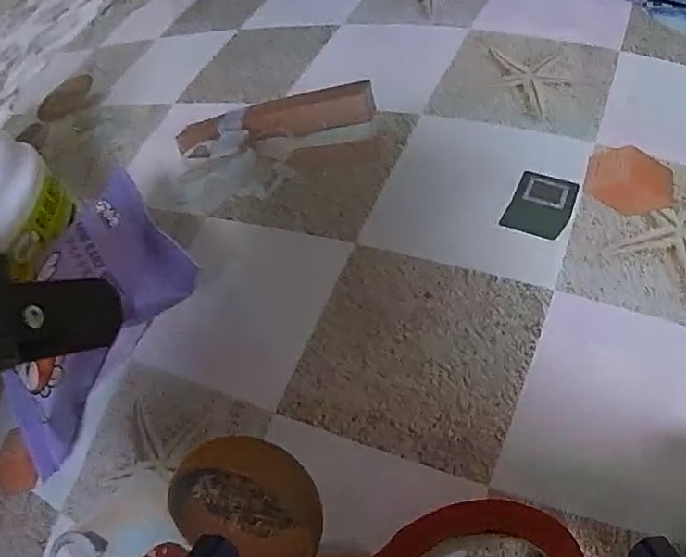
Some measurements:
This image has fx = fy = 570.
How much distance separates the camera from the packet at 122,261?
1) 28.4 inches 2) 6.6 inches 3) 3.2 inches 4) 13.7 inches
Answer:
2)
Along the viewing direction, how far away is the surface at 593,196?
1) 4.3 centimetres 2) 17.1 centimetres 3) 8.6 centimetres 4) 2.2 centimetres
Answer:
2)
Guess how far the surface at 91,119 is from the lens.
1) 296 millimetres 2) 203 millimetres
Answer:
1)
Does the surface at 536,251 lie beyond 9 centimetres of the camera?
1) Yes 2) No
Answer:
1)
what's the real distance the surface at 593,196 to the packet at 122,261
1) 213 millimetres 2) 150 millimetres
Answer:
2)
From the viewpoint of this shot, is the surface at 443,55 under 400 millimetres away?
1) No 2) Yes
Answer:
2)
